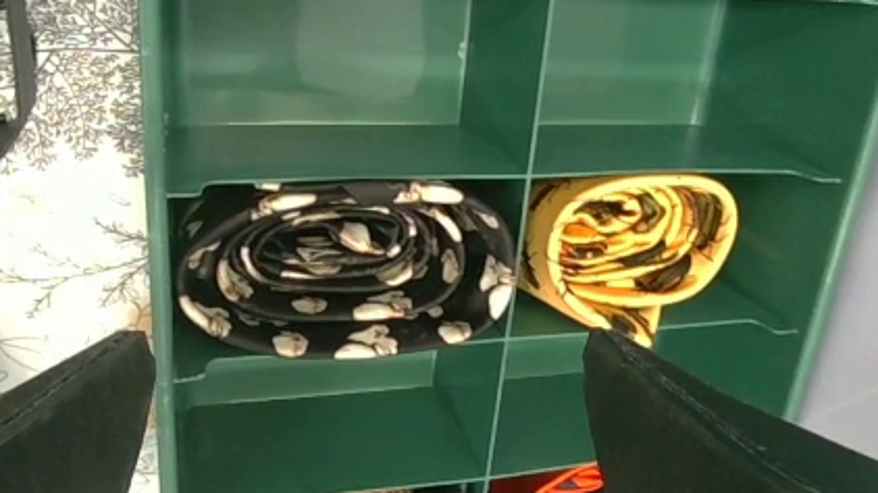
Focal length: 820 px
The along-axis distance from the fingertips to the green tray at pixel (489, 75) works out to 150 mm.
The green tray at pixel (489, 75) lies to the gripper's right.
